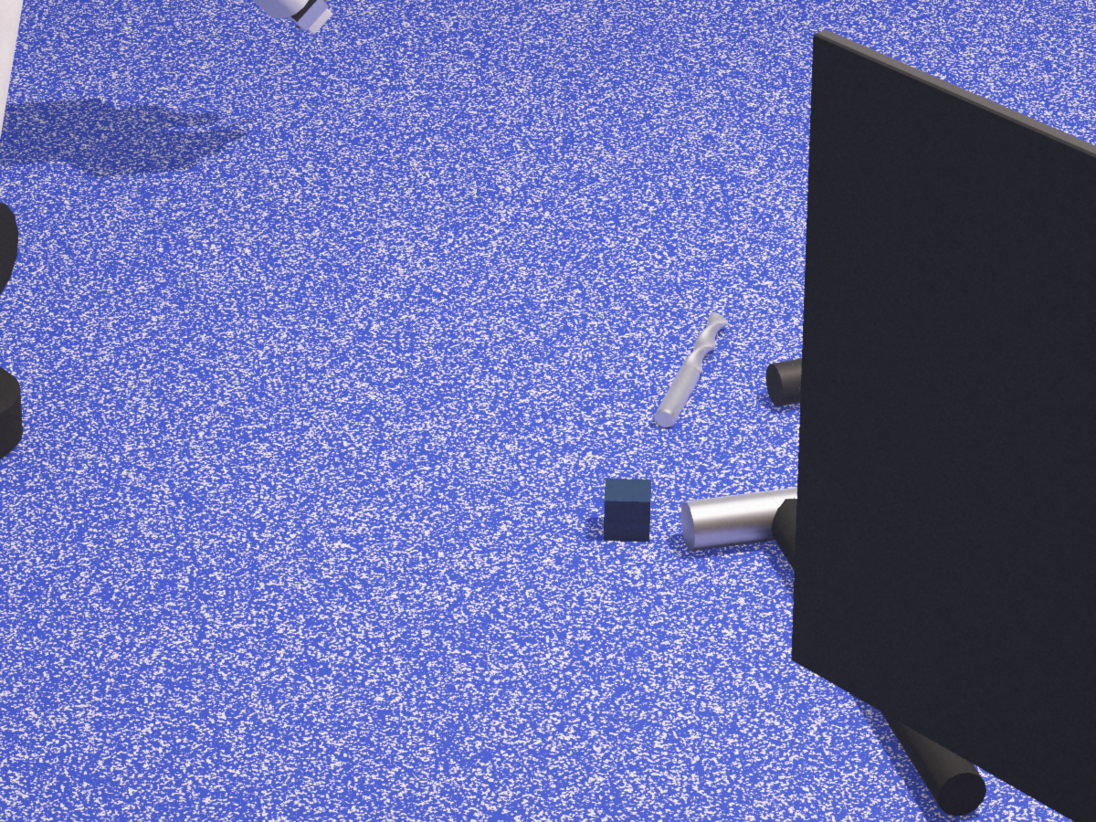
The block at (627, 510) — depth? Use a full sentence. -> The z-distance from the camera to the block at (627, 510) is 7.7 feet.
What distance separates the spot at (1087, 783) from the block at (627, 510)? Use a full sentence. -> Measured point to point, the spot at (1087, 783) and the block at (627, 510) are 1.5 feet apart.
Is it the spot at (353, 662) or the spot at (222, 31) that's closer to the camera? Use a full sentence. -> Checking the spot at (353, 662) against the spot at (222, 31), the one with less depth is the spot at (353, 662).
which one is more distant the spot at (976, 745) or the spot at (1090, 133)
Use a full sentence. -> Of the spot at (976, 745) and the spot at (1090, 133), the more remote from the camera is the spot at (1090, 133).
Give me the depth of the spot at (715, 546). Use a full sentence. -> The spot at (715, 546) sits 7.7 feet from the camera.
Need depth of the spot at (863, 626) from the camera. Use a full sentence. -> In this image, the depth of the spot at (863, 626) is roughly 6.7 feet.
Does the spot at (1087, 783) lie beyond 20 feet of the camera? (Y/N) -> N
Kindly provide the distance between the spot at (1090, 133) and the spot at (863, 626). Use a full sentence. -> The segment joining the spot at (1090, 133) and the spot at (863, 626) has a length of 2.8 feet.
